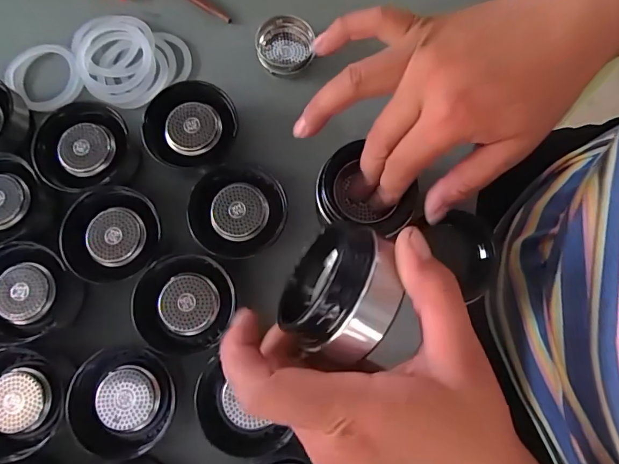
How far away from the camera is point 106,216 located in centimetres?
29.0

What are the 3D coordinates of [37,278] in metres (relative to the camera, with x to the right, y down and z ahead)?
(-0.187, 0.032, 0.286)

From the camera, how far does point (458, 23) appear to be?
0.224 metres

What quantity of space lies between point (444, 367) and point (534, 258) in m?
0.192

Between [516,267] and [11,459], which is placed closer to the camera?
[11,459]

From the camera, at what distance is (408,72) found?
8.82 inches

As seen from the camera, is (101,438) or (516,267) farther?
(516,267)

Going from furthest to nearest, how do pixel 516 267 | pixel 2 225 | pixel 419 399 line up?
1. pixel 516 267
2. pixel 2 225
3. pixel 419 399

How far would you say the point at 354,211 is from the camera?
0.296 meters

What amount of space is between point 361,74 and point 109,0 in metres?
0.253

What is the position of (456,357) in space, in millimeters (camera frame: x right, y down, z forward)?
(63, 54, 178)

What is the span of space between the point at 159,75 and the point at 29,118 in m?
0.108

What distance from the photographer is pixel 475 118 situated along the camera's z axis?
0.211 meters

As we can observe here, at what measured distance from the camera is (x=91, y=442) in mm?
261

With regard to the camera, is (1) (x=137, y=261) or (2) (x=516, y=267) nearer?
(1) (x=137, y=261)

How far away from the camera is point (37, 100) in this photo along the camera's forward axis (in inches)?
13.47

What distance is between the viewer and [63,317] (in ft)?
0.954

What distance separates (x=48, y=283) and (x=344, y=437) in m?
0.234

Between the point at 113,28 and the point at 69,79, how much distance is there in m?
0.055

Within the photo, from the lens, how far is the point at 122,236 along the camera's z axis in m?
0.286

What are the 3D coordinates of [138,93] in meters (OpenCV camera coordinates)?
(-0.137, -0.111, 0.333)

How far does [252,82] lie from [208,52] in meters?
0.046

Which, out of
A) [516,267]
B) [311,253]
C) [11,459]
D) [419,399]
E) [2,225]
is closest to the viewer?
[419,399]
